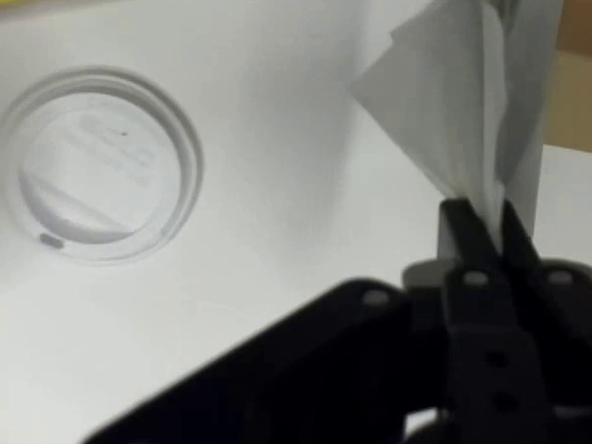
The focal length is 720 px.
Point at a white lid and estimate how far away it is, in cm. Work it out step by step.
Pixel: (96, 136)
Edges: (5, 173), (200, 157)
Span in the image = sqrt((200 - 5)**2 + (173 - 157)**2) = 196 px
Actual span ~ 8.3 cm
Distance = focal length * actual span / span in the image = 720 * 8.3 / 196 = 30.5 cm
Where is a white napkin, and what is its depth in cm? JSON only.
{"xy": [452, 87], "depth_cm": 16.6}
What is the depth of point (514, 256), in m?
0.140
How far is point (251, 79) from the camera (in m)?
0.334
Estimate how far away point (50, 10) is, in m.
0.314
